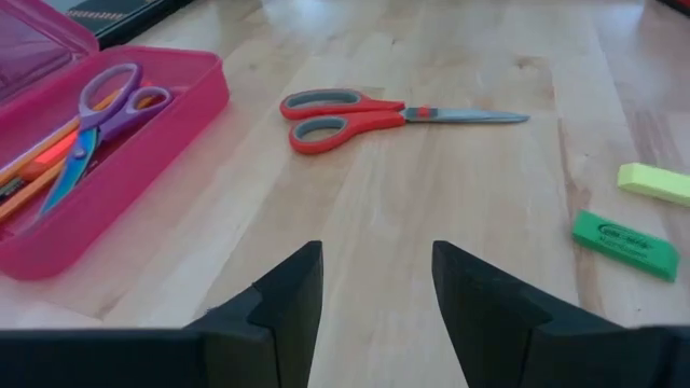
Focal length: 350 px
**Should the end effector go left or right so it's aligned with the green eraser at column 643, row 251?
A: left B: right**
B

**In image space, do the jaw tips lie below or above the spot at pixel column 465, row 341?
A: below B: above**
B

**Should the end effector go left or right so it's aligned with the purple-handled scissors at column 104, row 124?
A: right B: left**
B

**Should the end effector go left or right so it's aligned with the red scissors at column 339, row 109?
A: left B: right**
A

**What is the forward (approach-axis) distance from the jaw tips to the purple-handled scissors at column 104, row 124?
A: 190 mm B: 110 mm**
A

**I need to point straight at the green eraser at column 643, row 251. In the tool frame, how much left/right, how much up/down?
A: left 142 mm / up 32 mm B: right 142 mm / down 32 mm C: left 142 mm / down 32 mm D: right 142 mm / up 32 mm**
B

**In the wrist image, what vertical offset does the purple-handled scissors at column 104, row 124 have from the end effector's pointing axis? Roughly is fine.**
Up 15 mm

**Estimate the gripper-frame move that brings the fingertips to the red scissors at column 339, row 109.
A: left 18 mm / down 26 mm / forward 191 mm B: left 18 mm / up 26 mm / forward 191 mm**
B

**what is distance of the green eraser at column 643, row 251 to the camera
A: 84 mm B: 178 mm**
B

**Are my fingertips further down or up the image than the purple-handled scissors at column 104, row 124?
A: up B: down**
B

